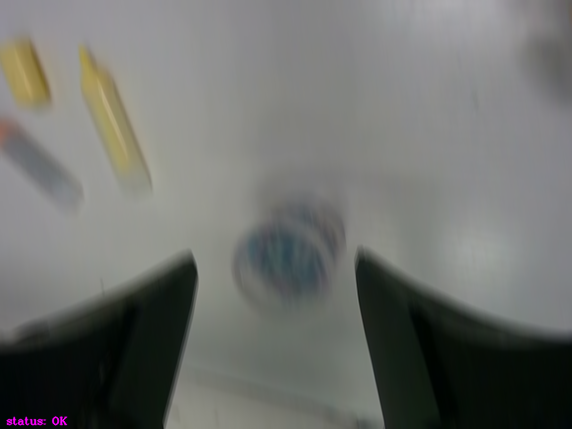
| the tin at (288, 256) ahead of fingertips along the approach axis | 3.2 centimetres |
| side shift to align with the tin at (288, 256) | 0.6 centimetres to the right |
